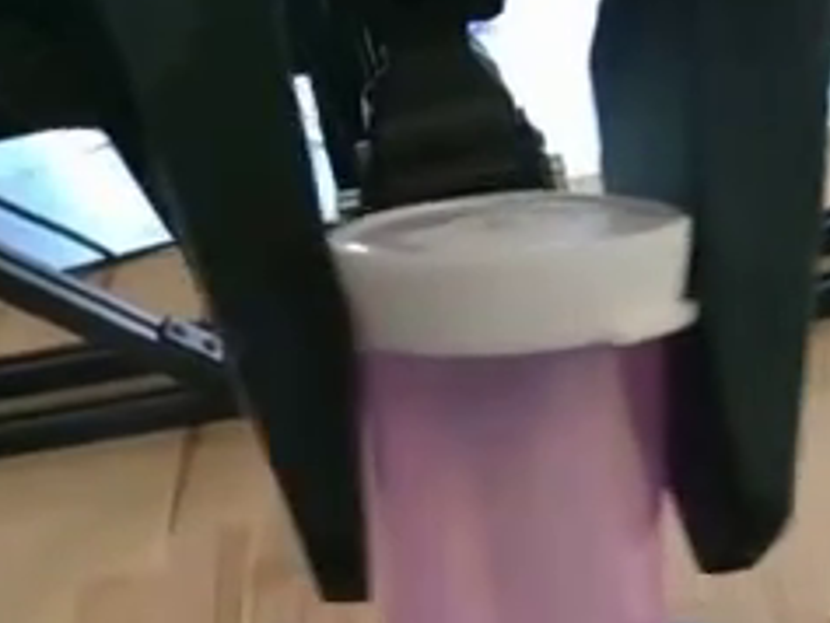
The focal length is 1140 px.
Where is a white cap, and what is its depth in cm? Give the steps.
Location: (520, 271)
Edge pixels: (342, 280), (685, 267)
Apparent size = sqrt((685 - 342)^2 + (280 - 267)^2) = 343 px
Real size: about 2.7 cm
Depth = focal length * real size / apparent size = 1140 * 2.7 / 343 = 9.0 cm
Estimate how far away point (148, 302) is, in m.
0.741
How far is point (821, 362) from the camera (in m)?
0.592
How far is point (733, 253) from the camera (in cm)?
9.4
